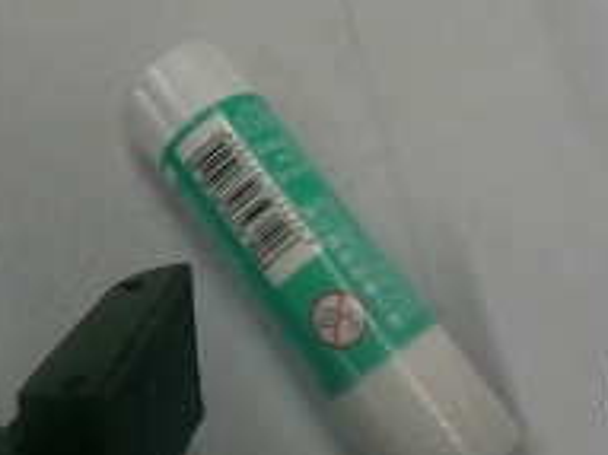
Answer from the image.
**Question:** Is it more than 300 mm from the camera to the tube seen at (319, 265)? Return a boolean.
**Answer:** False

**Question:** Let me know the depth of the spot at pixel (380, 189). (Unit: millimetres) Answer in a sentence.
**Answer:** I'd estimate 153 mm.

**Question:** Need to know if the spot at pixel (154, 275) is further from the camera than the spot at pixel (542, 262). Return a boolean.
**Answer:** False

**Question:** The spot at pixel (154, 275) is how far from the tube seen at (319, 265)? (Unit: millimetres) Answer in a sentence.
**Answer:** The distance is about 33 mm.

